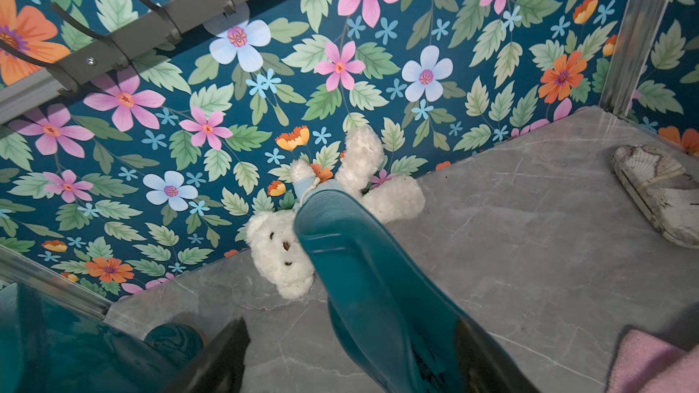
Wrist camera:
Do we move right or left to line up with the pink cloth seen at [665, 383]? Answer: Right
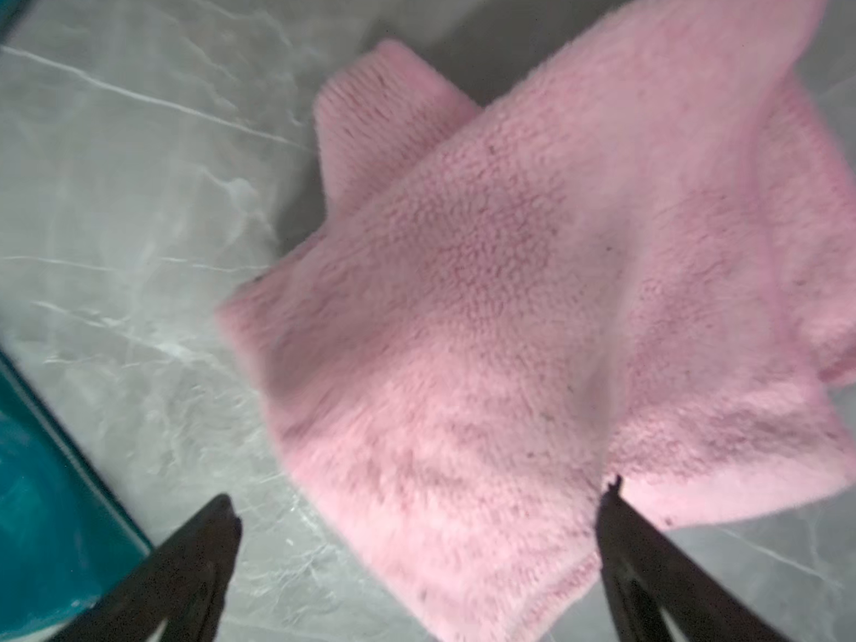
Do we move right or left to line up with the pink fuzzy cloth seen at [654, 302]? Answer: Right
